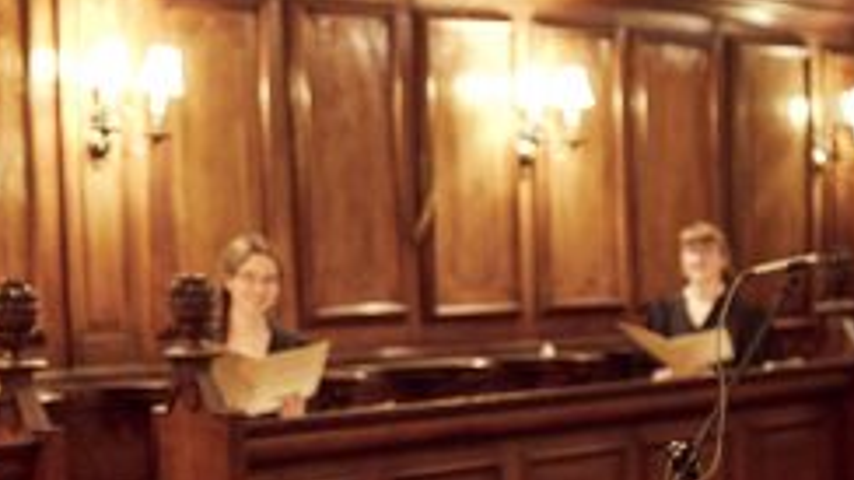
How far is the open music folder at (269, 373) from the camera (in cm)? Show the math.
Opposite edges: (211, 379), (325, 367)
Physical size ≈ 34.0 cm
Size in pixels = √((325 − 211)² + (379 − 367)²) = 115 px
Focal length ≈ 2010 px
Distance from the camera = focal length × physical size ÷ size in pixels = 2010 × 34.0 ÷ 115 = 594.3 cm
